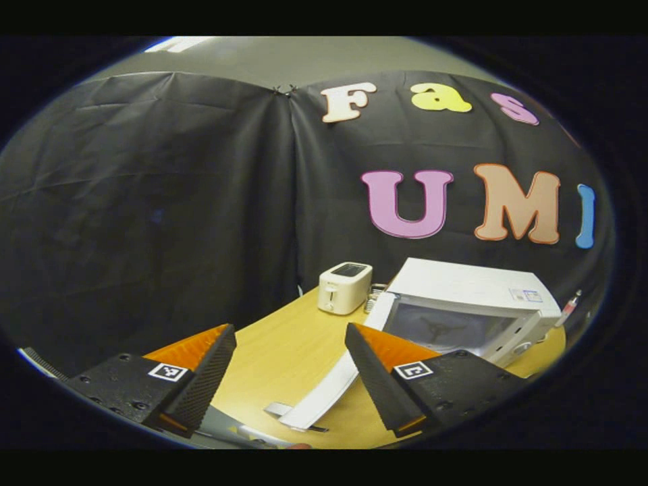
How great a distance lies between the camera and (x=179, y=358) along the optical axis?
0.239 ft

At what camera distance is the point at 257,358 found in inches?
17.33

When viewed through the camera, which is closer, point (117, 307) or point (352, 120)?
point (117, 307)

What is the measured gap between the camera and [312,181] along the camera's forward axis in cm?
85.6

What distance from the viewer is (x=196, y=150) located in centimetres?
54.8

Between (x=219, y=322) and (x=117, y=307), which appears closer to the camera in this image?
(x=117, y=307)

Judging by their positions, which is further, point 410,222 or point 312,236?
point 312,236

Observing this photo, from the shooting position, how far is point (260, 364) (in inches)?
16.59

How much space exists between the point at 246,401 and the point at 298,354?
0.671ft

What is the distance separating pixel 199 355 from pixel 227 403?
37.3cm

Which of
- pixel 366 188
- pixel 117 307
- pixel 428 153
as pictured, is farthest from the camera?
pixel 366 188

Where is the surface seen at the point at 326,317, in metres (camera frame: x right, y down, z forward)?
(0.014, 0.278, 0.673)

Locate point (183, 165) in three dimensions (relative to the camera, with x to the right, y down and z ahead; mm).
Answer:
(-427, -283, 525)

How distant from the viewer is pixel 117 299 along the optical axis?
38.6 centimetres

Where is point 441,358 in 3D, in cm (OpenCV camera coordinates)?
(5.9, 6.0, 7.7)

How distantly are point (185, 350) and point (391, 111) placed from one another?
87.1cm

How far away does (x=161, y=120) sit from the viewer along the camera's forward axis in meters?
0.42

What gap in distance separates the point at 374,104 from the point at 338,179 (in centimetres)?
38.4

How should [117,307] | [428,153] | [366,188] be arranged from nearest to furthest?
[117,307] < [428,153] < [366,188]

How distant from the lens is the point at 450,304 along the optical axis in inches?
12.64

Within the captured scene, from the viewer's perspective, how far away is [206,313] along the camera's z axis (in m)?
0.64

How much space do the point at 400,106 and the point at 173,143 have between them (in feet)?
2.56

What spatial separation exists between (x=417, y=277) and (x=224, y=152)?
2.394 feet
